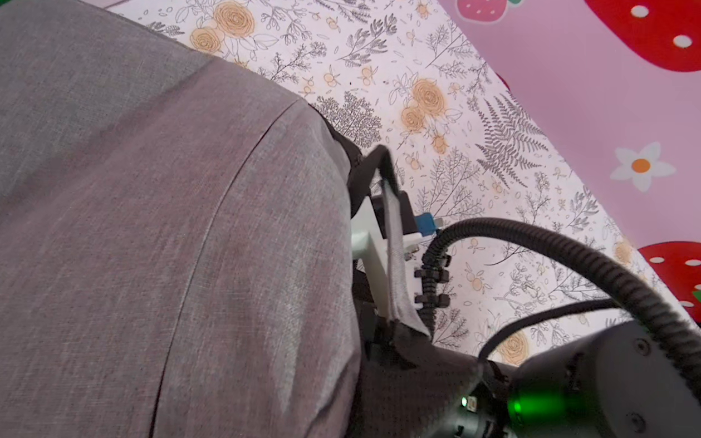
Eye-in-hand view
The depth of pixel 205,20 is 36 centimetres.
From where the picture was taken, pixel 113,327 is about 11 centimetres away.
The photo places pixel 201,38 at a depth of 35 centimetres.
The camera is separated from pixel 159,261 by 12 centimetres.
